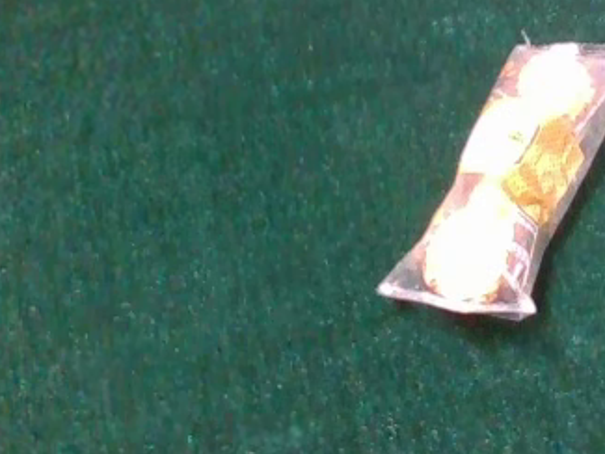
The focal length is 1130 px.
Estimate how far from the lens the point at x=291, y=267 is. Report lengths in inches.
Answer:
Roughly 16.2 inches from the viewpoint.
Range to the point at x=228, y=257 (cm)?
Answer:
The depth is 41.4 centimetres.
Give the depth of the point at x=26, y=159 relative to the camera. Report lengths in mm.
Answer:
438 millimetres or so.
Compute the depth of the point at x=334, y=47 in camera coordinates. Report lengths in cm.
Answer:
46.7 centimetres from the camera.
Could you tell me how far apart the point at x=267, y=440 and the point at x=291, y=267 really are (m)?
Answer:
Just about 0.066 metres.
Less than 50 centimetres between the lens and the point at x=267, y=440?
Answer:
yes
